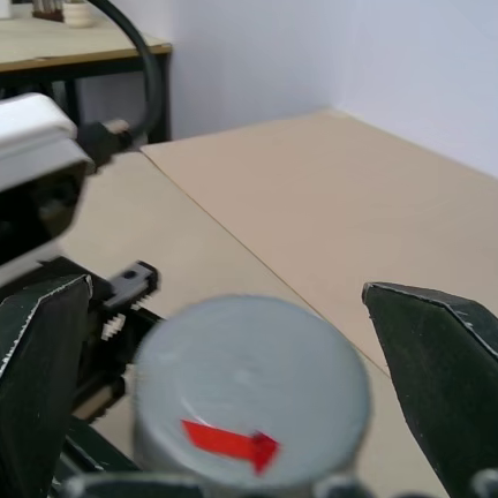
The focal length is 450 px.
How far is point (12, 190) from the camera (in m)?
0.123
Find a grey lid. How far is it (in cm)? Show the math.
Position in the image: (240, 364)
Opposite edges: (135, 392), (368, 392)
Apparent size = 368 - 135 = 233 px
True size ≈ 4.7 cm
Depth = focal length × true size / apparent size = 450 × 4.7 / 233 = 9.1 cm
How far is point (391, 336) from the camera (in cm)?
9.0
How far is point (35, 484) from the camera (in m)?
0.068
